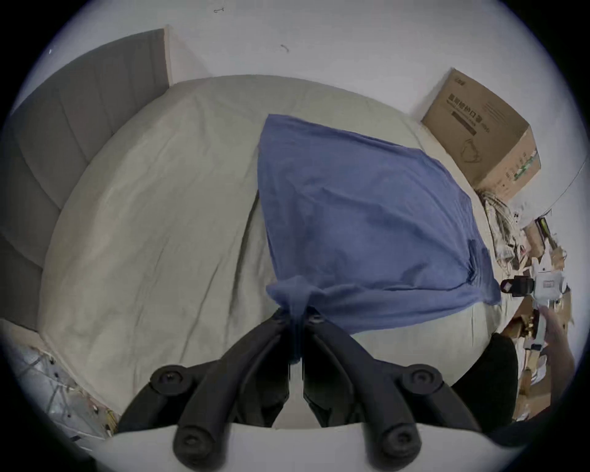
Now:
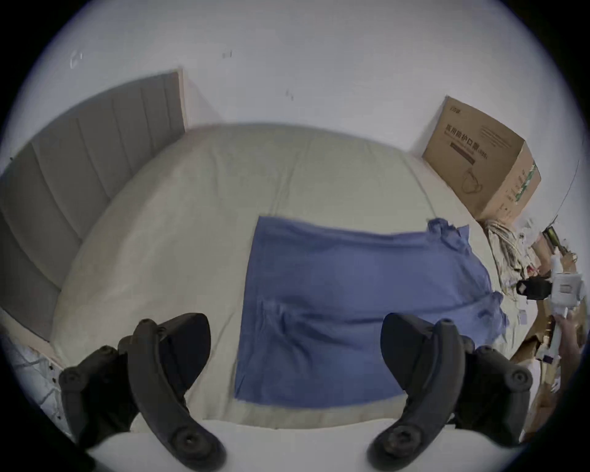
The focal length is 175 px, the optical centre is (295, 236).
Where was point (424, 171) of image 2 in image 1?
[423, 134]
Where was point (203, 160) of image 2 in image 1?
[192, 108]
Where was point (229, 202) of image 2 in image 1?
[230, 143]
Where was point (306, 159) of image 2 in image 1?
[308, 107]
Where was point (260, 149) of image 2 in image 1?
[256, 96]
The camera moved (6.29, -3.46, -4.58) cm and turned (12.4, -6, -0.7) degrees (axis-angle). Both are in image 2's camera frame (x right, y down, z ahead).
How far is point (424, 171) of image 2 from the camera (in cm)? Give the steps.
Same point in image 1: (423, 134)
Lens distortion: too large to triangulate
Estimated depth ≈ 75.0 cm
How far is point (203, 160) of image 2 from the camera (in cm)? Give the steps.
Same point in image 1: (192, 108)
Lens distortion: too large to triangulate
Estimated depth ≈ 55.9 cm
